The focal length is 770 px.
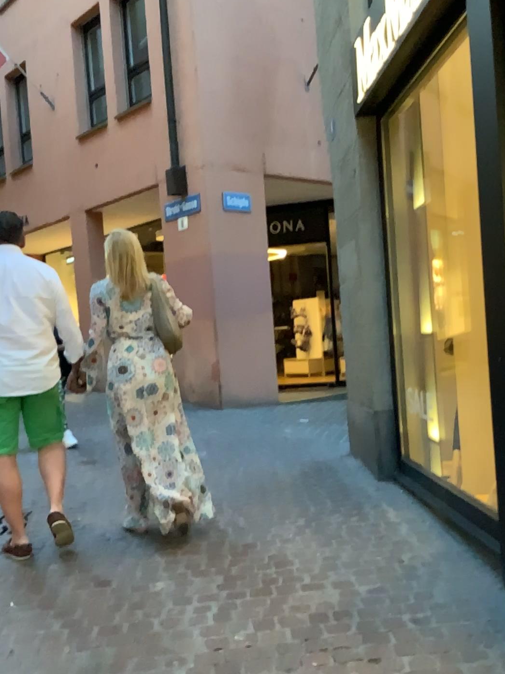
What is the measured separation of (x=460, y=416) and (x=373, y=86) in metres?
1.93

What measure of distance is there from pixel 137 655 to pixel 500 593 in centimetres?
144

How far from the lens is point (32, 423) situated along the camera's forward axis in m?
4.02

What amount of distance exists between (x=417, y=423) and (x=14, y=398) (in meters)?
2.31

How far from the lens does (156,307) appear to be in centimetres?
419

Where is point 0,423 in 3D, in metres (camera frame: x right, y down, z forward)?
(-1.29, 0.44, 3.91)

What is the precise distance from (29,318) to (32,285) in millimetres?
171

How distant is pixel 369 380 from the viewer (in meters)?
4.98

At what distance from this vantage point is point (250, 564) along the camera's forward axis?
3659 mm

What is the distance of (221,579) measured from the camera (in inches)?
138

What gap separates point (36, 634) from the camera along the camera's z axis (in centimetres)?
304

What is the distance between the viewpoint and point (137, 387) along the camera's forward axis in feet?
13.5

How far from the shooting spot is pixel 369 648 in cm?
271

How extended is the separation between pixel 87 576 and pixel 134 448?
0.72 metres

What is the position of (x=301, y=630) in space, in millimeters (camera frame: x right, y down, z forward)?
(184, 1109, 2902)

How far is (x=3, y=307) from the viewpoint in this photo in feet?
12.6

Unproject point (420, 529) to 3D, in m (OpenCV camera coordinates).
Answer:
(0.88, 1.00, 4.03)
